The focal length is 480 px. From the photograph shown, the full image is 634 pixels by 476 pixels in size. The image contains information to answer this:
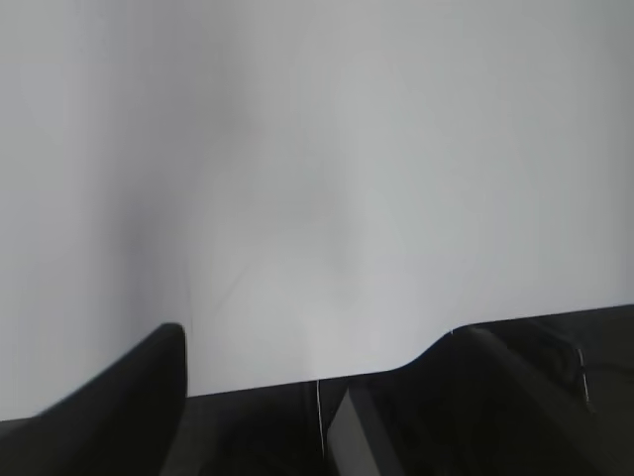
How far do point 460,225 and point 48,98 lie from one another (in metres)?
0.288

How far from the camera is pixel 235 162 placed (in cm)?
32.1

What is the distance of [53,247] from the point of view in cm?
32.2

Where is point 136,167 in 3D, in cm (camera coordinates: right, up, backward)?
(-12.2, 3.8, -32.5)

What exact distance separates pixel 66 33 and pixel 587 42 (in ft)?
1.144

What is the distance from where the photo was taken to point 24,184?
32.8 centimetres

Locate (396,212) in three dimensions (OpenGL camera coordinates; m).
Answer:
(0.049, 0.007, -0.313)

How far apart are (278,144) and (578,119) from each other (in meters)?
0.193

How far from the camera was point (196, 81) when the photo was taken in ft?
1.078

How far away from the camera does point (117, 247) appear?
32.0 cm

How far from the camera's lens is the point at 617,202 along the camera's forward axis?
12.00 inches

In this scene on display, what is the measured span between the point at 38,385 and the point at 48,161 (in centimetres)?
14.6

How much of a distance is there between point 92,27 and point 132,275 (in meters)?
0.173

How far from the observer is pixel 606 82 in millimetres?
315

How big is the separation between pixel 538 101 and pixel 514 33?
4.8 cm

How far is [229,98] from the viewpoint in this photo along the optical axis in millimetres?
326

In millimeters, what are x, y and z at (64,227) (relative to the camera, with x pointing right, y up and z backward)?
(-168, -2, -323)

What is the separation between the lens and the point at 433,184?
0.313m
